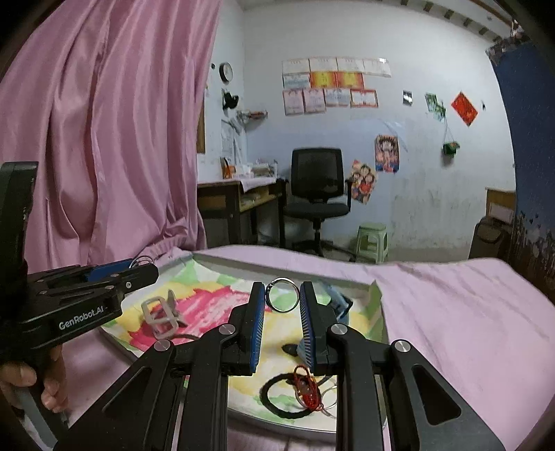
**Estimate how far the tray at pixel (376, 288) lies from point (159, 153) in the physical scene. Use a full sentence.**
In the real scene, point (159, 153) and the tray at pixel (376, 288) are separated by 90.4 cm, point to point.

**I'd like to know how much farther point (143, 158) is than the grey hair clip at pixel (161, 314) from where the camera is. Use a full sentence.**
The difference in camera distance, point (143, 158) minus the grey hair clip at pixel (161, 314), is 45.5 cm.

**From the viewpoint of this shot, is the tray at pixel (376, 288) under 19 cm away? Answer yes or no.**
No

**Find the real distance, not the image one, between the pink bedsheet at pixel (451, 305) and the liner at pixel (222, 295). Use a full sentence.**
The pink bedsheet at pixel (451, 305) and the liner at pixel (222, 295) sit about 39.0 cm from each other.

**How far is the pink bedsheet at pixel (451, 305) from where the picture was taken? Use a full sentence.**
The pink bedsheet at pixel (451, 305) sits 25.9 cm from the camera.

**In this photo, does the liner at pixel (222, 295) lie less than 70 cm from the point the shot was taken from? Answer yes or no.**
Yes

